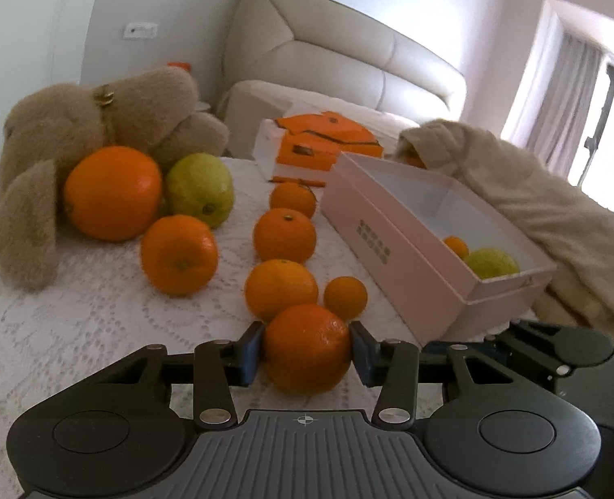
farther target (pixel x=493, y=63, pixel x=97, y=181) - Pixel x=493, y=63.
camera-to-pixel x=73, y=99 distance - 156 mm.
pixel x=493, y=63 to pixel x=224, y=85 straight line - 2248 mm.
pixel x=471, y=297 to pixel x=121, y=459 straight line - 190 mm.
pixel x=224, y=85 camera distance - 1288 mm.
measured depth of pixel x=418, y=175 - 355 mm.
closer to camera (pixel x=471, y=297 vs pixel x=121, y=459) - Pixel x=121, y=459.
